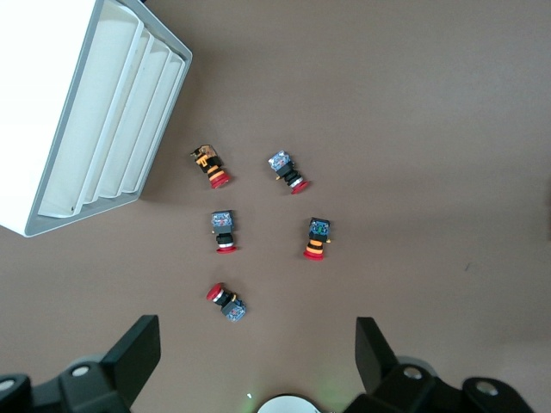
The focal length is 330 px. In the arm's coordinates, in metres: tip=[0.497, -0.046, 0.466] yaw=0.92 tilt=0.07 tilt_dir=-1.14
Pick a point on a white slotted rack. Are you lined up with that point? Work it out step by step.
White slotted rack: pixel (60, 129)
Where the gripper would land: (281, 205)
Offset right in the image ≈ -0.215 m
Offset up in the image ≈ 0.121 m
Image right, in the arm's axes = (cos(yaw), sin(yaw)) = (cos(0.92), sin(0.92)) = (0.606, 0.796)
Image up, in the arm's axes = (-sin(yaw), cos(yaw)) = (-0.796, 0.606)
Move = offset right × image right + offset up × image up = -0.215 × (0.606, 0.796) + 0.121 × (-0.796, 0.606) = (-0.227, -0.098) m
New position = tip + move = (0.497, -0.046) + (-0.227, -0.098) = (0.270, -0.144) m
Distance to move = √((-0.227)² + (-0.098)²) = 0.247 m
Lined up (within 0.02 m)? 0.247 ≥ 0.02, so no
